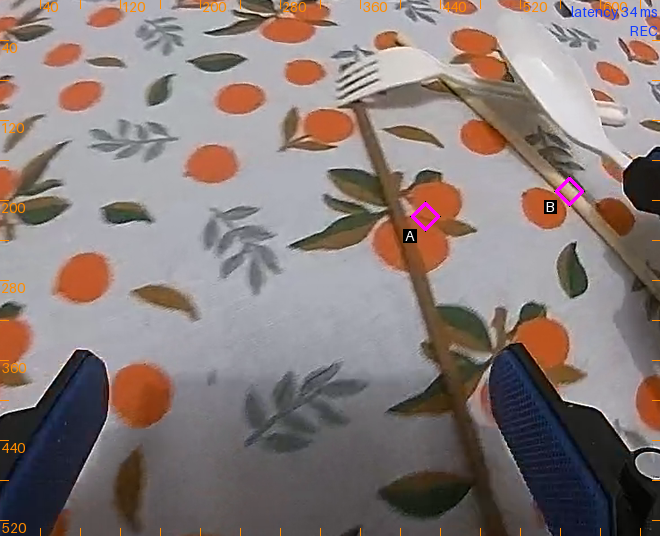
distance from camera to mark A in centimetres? 20.4
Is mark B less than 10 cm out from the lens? no
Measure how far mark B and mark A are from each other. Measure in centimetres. 6.6
